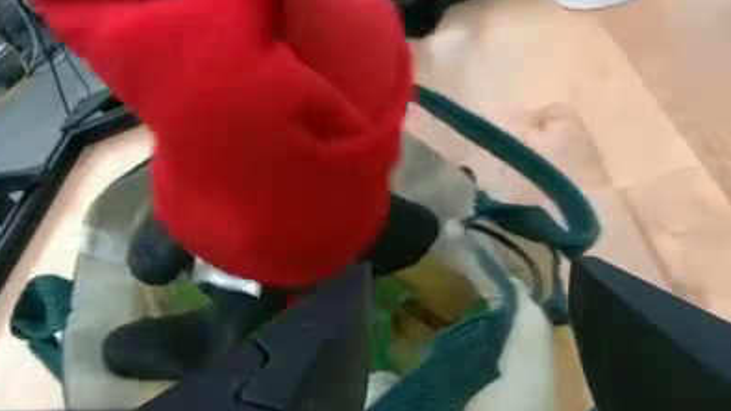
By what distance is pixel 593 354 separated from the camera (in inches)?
3.68

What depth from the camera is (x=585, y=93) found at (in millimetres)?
396

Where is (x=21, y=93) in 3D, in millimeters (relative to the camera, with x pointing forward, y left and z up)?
(3856, 2142, 705)

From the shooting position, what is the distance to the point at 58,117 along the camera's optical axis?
3.276 m

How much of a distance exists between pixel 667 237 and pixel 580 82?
152mm

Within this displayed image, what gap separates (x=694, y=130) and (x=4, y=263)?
55.1 cm

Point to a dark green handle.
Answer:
[569,204]

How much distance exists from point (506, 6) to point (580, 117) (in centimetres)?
18.8

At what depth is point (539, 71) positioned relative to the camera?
1.431 ft

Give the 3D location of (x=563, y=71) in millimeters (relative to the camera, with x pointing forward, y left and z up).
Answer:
(424, -145, 98)

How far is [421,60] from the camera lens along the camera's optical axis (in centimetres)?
51.7

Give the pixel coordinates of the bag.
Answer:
[91, 252]

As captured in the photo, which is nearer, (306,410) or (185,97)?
(306,410)

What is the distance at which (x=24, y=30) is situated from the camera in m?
4.041

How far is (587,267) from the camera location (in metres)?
0.097

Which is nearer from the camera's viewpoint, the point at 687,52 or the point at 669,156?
the point at 669,156

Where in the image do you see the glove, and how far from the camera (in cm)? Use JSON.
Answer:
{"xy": [230, 113], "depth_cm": 11.9}

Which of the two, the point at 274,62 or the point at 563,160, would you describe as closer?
the point at 274,62

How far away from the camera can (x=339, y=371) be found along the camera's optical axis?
0.082 meters

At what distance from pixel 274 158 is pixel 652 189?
0.262 m
